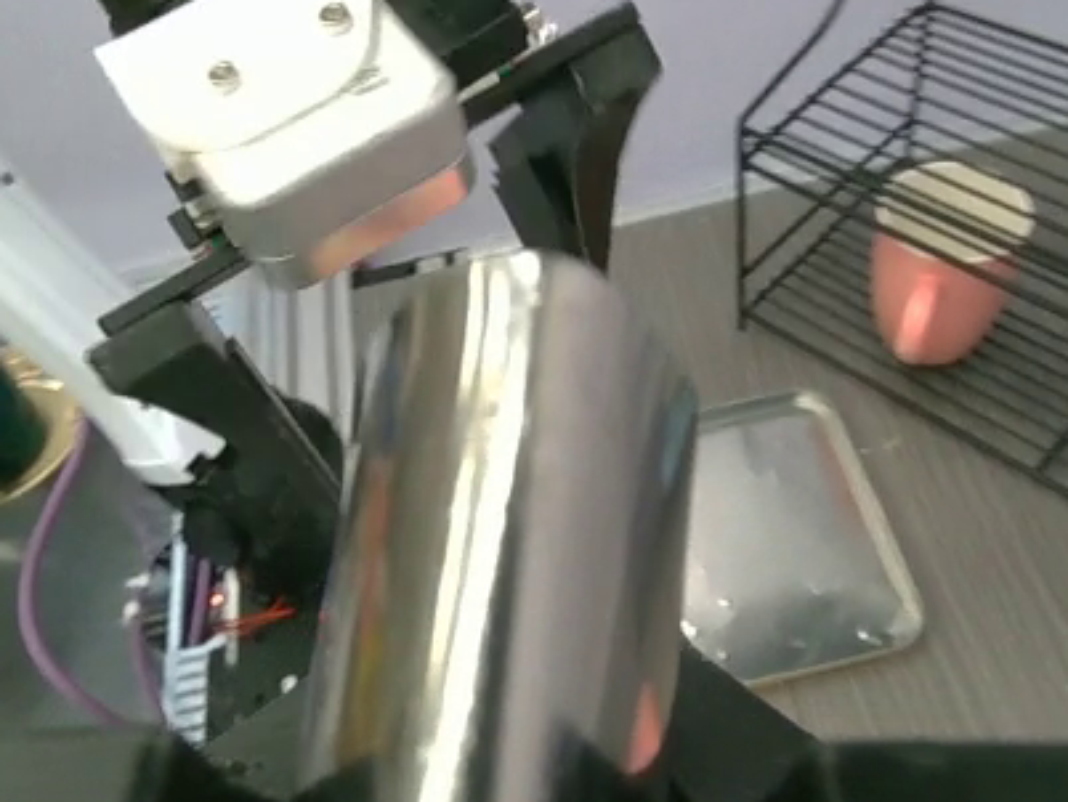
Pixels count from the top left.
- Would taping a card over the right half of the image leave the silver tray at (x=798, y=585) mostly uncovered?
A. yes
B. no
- B
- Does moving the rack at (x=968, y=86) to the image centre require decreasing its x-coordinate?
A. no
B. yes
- B
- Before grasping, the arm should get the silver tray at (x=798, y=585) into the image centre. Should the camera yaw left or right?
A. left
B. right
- B
